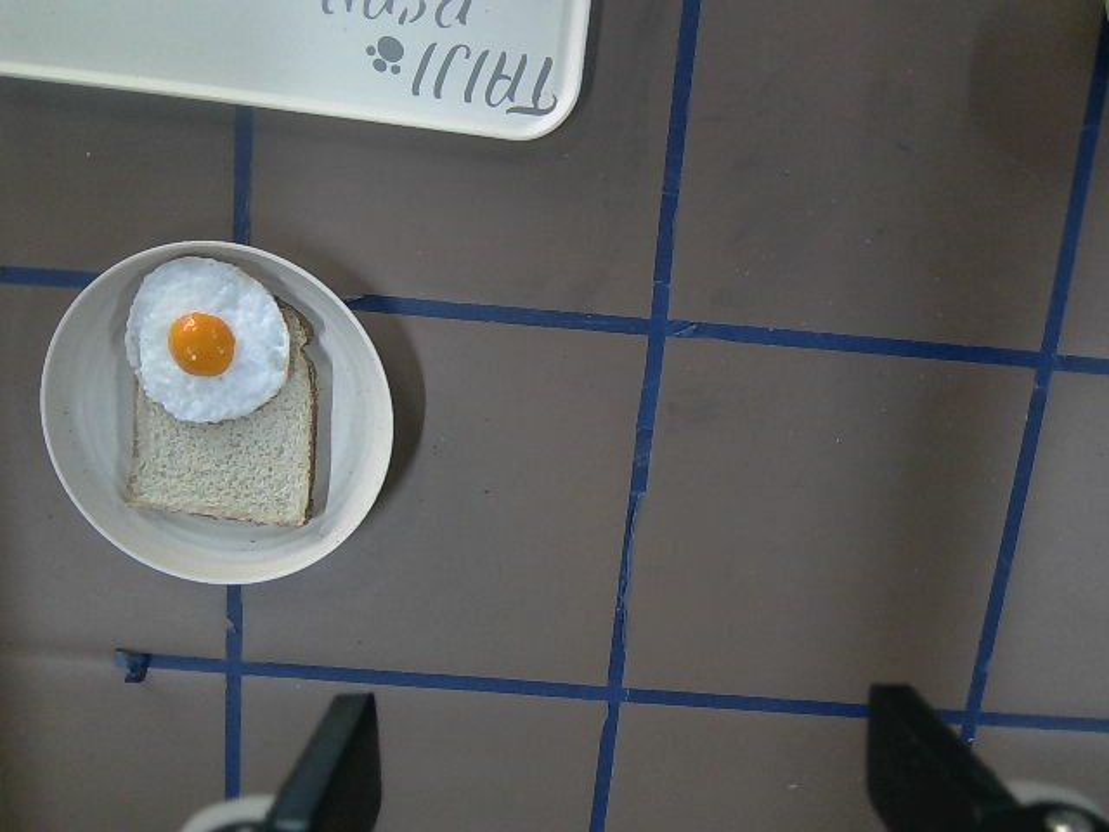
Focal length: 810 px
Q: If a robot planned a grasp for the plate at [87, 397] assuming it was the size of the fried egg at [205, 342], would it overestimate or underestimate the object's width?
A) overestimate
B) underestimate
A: B)
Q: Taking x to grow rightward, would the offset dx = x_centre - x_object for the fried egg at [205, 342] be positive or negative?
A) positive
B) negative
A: A)
